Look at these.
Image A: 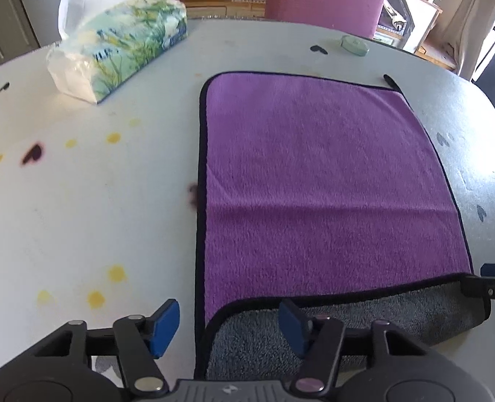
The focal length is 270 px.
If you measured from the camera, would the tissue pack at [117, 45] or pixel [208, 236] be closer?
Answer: pixel [208, 236]
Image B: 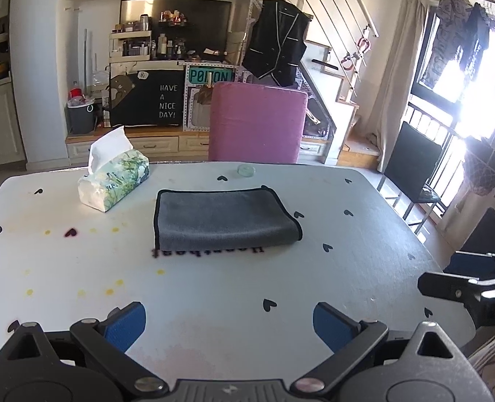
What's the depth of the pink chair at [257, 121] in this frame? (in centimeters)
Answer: 199.1
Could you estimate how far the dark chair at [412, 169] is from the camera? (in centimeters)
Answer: 166.1
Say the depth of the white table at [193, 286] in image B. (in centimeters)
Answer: 42.9
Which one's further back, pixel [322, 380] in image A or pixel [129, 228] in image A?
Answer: pixel [129, 228] in image A
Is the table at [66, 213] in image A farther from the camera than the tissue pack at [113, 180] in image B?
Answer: nope
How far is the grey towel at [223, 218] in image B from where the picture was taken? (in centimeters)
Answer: 56.7
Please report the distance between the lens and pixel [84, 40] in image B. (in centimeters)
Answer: 174.9
